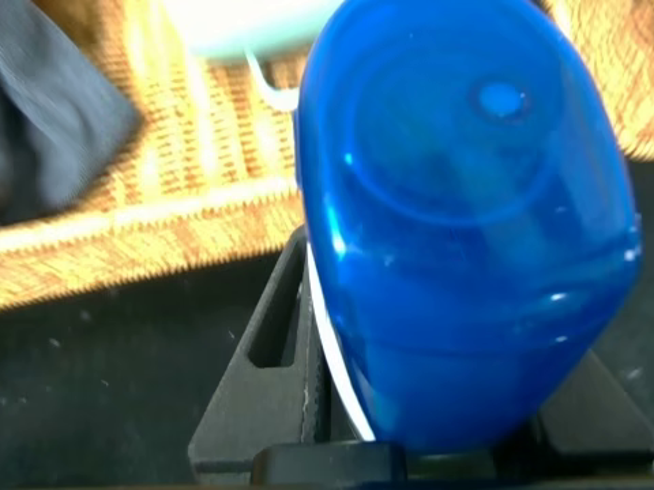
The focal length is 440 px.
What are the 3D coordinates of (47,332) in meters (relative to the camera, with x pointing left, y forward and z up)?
(0.131, 0.213, -0.041)

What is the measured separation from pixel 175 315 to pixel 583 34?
0.856 feet

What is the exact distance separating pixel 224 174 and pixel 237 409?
17.0cm

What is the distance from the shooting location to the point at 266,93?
0.225 meters

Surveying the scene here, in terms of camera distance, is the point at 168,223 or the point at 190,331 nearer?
the point at 168,223

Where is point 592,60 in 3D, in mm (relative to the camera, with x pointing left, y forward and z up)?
(-144, 228, 100)

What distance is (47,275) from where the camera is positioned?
18.9 cm

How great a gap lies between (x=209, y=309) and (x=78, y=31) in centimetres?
17.8

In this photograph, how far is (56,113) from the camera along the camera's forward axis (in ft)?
0.687

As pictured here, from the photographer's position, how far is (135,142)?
234mm

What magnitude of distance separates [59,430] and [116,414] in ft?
0.082

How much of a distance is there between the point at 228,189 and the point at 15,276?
0.099 metres

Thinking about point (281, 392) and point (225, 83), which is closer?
point (281, 392)

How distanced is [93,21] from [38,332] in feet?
0.572

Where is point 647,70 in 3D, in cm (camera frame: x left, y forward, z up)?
(-15.2, 19.7, 8.3)

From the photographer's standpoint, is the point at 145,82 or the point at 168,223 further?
the point at 145,82

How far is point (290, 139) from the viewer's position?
0.234 meters

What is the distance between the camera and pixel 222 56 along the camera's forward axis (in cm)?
21.3

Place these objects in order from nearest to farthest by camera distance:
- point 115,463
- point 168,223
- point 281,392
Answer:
point 281,392 < point 168,223 < point 115,463

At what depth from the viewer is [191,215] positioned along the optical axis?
0.525 ft

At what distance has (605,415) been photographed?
69mm

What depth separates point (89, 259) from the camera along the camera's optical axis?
0.184 metres

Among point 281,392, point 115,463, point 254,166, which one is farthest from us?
point 254,166
